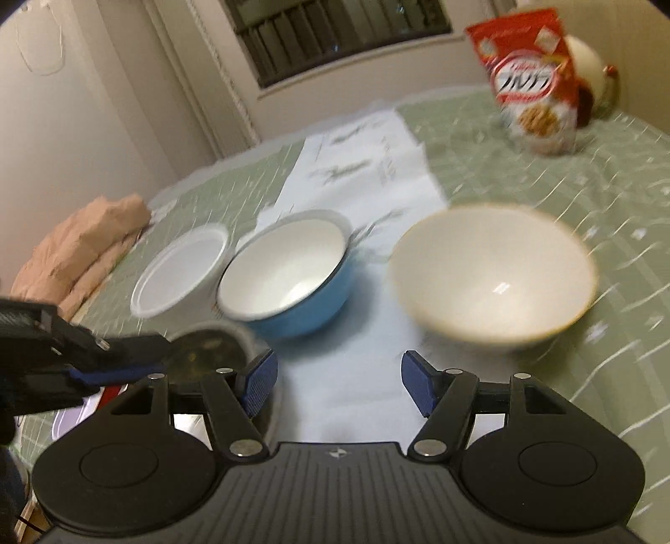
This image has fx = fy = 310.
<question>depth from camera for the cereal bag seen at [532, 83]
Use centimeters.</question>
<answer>35.9 centimeters</answer>
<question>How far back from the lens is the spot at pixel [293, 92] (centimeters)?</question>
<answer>184.5 centimeters</answer>
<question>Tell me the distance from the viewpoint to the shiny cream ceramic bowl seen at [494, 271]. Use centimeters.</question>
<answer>23.4 centimeters</answer>
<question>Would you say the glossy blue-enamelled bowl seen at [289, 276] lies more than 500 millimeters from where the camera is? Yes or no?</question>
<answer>No</answer>
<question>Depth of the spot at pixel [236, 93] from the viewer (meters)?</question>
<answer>1.855 meters</answer>
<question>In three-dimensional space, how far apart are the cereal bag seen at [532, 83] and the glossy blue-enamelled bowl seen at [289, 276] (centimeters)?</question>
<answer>48.8 centimeters</answer>
